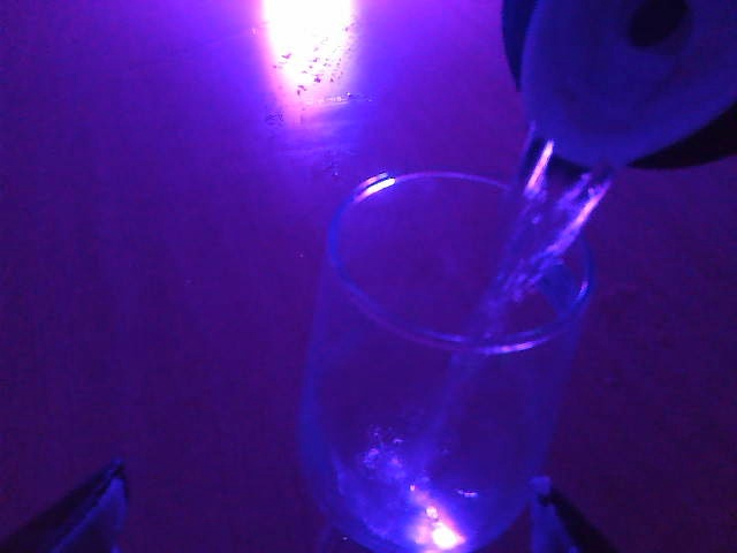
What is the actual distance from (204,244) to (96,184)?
129 mm

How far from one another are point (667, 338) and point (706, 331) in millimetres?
33

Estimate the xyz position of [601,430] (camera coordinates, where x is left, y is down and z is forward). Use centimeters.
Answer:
(-13.9, 9.5, 32.7)

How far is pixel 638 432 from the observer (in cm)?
32.7

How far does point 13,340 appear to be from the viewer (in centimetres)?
35.0

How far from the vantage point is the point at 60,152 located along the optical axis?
0.491 meters

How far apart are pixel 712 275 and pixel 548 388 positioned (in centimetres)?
19.6

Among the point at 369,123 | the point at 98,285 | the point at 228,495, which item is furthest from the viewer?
the point at 369,123

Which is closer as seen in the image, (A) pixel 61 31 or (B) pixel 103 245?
(B) pixel 103 245

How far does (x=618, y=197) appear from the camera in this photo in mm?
491

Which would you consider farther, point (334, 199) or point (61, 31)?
point (61, 31)

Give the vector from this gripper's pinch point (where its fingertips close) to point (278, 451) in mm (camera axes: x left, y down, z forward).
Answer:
(49, 64, 213)

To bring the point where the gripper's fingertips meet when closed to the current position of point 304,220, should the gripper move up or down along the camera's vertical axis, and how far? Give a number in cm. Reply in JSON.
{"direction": "up", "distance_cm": 8.7}

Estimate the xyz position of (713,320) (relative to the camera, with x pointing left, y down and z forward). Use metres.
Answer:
(-0.251, 0.032, 0.393)

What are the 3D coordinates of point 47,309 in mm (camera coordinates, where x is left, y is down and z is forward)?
(232, 22, 368)

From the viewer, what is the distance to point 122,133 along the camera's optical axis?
1.705ft

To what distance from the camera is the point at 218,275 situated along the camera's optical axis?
39.8 centimetres

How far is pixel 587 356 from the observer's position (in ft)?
1.194

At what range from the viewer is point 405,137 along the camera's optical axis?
1.787 feet

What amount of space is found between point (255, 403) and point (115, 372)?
0.307 ft

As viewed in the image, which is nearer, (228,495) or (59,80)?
(228,495)

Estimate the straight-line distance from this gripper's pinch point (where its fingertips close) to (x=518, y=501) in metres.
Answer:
0.234

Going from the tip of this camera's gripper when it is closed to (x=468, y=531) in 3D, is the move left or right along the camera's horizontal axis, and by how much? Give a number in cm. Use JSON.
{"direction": "right", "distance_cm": 5.7}

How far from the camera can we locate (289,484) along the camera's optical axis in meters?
0.294

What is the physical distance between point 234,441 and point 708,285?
0.376m

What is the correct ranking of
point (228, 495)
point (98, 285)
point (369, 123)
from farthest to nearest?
1. point (369, 123)
2. point (98, 285)
3. point (228, 495)

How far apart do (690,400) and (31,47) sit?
775mm
